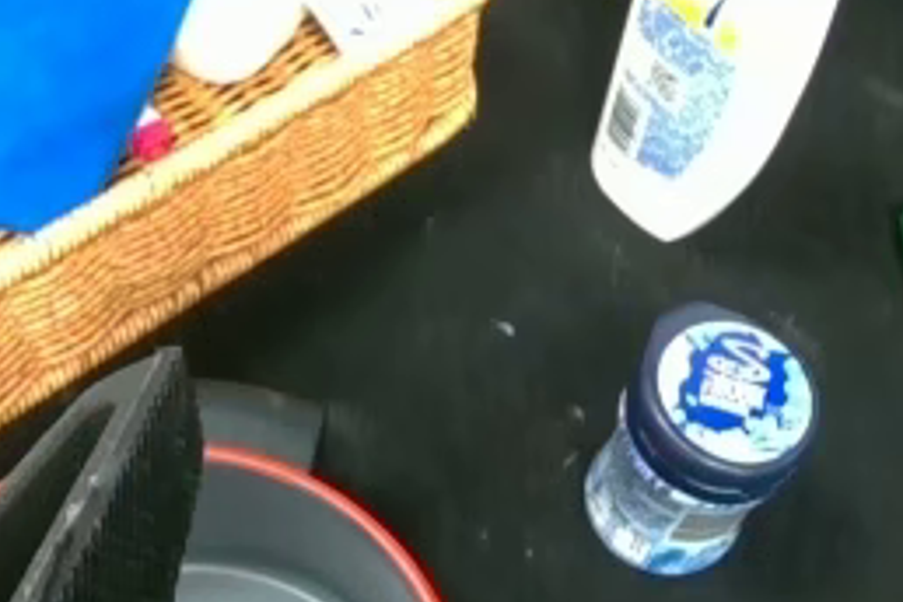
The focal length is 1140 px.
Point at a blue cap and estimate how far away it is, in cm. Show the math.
Location: (722, 400)
Endpoints: (680, 488), (760, 328)
Span in pixels = sqrt((760 - 680)**2 + (488 - 328)**2) = 179 px
Physical span ~ 4.7 cm
Depth = focal length * physical span / span in pixels = 1140 * 4.7 / 179 = 29.9 cm
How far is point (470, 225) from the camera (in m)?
0.388
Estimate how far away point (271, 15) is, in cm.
37.8
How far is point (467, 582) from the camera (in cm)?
33.3
